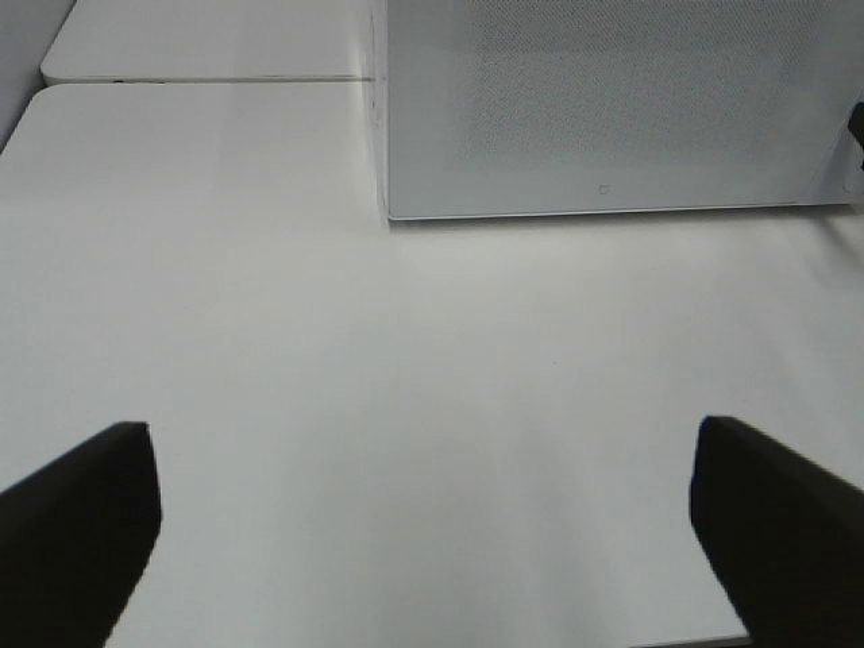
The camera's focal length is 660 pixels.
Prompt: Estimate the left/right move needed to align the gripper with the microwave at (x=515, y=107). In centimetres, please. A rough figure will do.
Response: Right by 6 cm

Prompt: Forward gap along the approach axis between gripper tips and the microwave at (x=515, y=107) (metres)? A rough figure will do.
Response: 0.37 m

